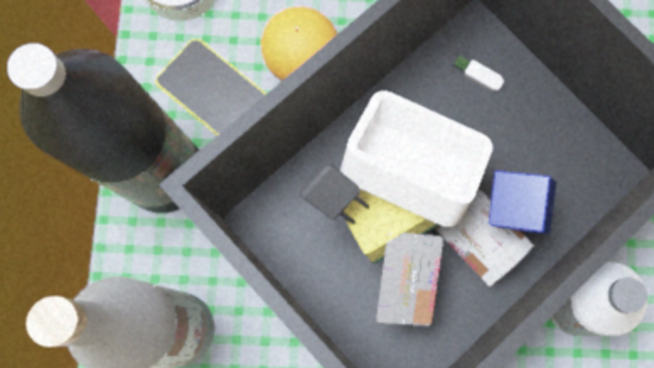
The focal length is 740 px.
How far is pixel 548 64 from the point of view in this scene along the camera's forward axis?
800mm

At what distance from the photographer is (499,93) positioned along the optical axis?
2.644 feet

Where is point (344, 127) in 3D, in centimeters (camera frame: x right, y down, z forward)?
(2.1, -6.1, 80.9)

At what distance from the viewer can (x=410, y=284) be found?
691 mm

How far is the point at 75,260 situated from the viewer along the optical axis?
1473 millimetres

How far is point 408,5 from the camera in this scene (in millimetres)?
687

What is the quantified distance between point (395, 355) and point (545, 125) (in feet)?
0.97

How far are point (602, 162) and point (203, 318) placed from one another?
44.8cm

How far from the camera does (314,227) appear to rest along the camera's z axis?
2.586 feet

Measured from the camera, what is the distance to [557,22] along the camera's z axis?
721 mm

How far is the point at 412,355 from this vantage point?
29.68 inches

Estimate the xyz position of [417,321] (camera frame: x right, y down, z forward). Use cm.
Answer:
(8.6, 13.0, 69.6)

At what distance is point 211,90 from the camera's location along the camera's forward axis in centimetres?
82.1

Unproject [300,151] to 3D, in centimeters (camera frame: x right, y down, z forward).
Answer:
(-2.6, -3.5, 80.6)
